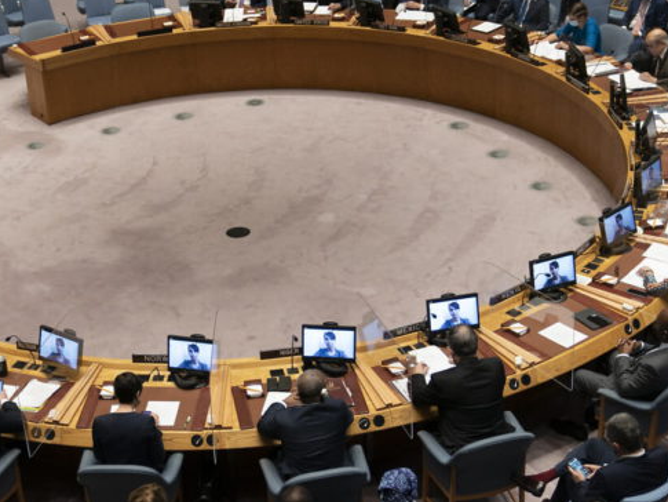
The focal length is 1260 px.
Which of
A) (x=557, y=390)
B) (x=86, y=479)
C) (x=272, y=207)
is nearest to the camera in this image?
(x=86, y=479)

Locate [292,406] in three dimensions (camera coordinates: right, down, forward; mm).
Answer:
(-261, 968, 7852)

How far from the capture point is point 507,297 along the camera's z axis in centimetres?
919

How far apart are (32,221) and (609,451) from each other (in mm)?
6621

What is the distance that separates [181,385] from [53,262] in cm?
352

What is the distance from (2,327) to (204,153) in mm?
3815

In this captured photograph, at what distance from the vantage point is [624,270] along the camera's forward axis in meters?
9.38

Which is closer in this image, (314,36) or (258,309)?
(258,309)

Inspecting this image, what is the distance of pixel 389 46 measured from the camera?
14.5m

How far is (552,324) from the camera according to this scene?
8.80m

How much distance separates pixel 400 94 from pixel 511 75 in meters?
1.66

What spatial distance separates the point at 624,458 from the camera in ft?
23.7

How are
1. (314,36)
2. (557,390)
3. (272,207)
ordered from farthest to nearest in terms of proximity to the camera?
1. (314,36)
2. (272,207)
3. (557,390)

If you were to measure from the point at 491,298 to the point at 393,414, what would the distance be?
236cm

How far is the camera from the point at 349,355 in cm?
843

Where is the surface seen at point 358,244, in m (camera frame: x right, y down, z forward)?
(0.22, -0.06, 11.53)

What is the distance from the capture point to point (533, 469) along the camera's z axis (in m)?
8.54

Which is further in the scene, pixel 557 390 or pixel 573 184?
pixel 573 184

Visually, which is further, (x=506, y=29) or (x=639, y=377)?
(x=506, y=29)

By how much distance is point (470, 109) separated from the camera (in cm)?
1433

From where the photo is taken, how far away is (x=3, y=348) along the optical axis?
8722 mm

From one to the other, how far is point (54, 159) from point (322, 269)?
12.6 ft

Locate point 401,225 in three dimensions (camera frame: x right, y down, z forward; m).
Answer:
(0.62, -0.24, 11.83)
